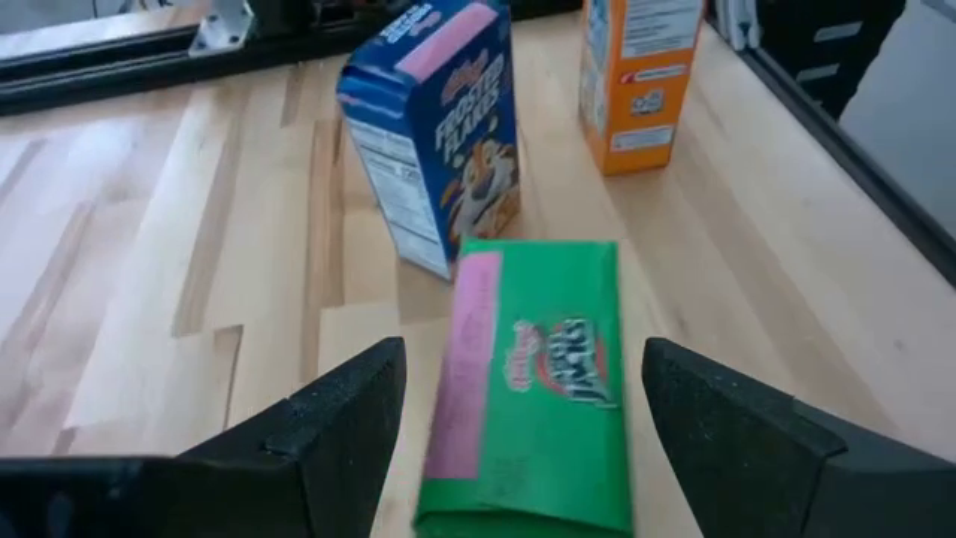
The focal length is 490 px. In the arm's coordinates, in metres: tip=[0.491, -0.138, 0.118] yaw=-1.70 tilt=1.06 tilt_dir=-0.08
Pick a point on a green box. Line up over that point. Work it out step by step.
Green box: at (526, 462)
Where the gripper would land: (526, 357)
Gap right in the picture ≈ -0.001 m
Gap up in the picture ≈ -0.024 m
Picture right, in the arm's axes = (cos(yaw), sin(yaw)) = (cos(-1.70), sin(-1.70)) = (-0.129, -0.992)
Picture up, in the arm's axes = (-sin(yaw), cos(yaw)) = (0.992, -0.129)
Move = gap right · picture right + gap up · picture up = -0.001 · (-0.129, -0.992) + (-0.024) · (0.992, -0.129) = (-0.024, 0.004) m
New position = tip + move = (0.491, -0.138) + (-0.024, 0.004) = (0.467, -0.134) m
Distance to move = √((-0.024)² + 0.004²) = 0.024 m
Lined up before the move (within 0.02 m)? 0.024 ≥ 0.02, so no
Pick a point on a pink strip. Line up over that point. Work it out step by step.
Pink strip: at (453, 458)
Where the gripper would land: (526, 357)
Gap right in the picture ≈ -0.015 m
Gap up in the picture ≈ -0.023 m
Picture right, in the arm's axes = (cos(yaw), sin(yaw)) = (cos(-1.70), sin(-1.70)) = (-0.129, -0.992)
Picture up, in the arm's axes = (-sin(yaw), cos(yaw)) = (0.992, -0.129)
Move = gap right · picture right + gap up · picture up = -0.015 · (-0.129, -0.992) + (-0.023) · (0.992, -0.129) = (-0.021, 0.018) m
New position = tip + move = (0.491, -0.138) + (-0.021, 0.018) = (0.470, -0.120) m
Distance to move = √((-0.021)² + 0.018²) = 0.028 m
Lined up before the move (within 0.02 m)? 0.028 ≥ 0.02, so no
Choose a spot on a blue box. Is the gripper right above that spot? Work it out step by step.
Blue box: at (426, 82)
Where the gripper would land: (526, 357)
Gap right in the picture ≈ -0.030 m
Gap up in the picture ≈ 0.113 m
Picture right, in the arm's axes = (cos(yaw), sin(yaw)) = (cos(-1.70), sin(-1.70)) = (-0.129, -0.992)
Picture up, in the arm's axes = (-sin(yaw), cos(yaw)) = (0.992, -0.129)
Move = gap right · picture right + gap up · picture up = -0.030 · (-0.129, -0.992) + 0.113 · (0.992, -0.129) = (0.116, 0.015) m
New position = tip + move = (0.491, -0.138) + (0.116, 0.015) = (0.607, -0.123) m
Distance to move = √(0.116² + 0.015²) = 0.117 m
Lined up (within 0.02 m)? 0.117 ≥ 0.02, so no
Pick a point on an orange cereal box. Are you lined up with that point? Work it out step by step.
Orange cereal box: at (638, 30)
Where the gripper would land: (526, 357)
Gap right in the picture ≈ 0.066 m
Gap up in the picture ≈ 0.186 m
Picture right, in the arm's axes = (cos(yaw), sin(yaw)) = (cos(-1.70), sin(-1.70)) = (-0.129, -0.992)
Picture up, in the arm's axes = (-sin(yaw), cos(yaw)) = (0.992, -0.129)
Move = gap right · picture right + gap up · picture up = 0.066 · (-0.129, -0.992) + 0.186 · (0.992, -0.129) = (0.176, -0.089) m
New position = tip + move = (0.491, -0.138) + (0.176, -0.089) = (0.667, -0.227) m
Distance to move = √(0.176² + (-0.089)²) = 0.197 m
Lined up (within 0.02 m)? 0.197 ≥ 0.02, so no
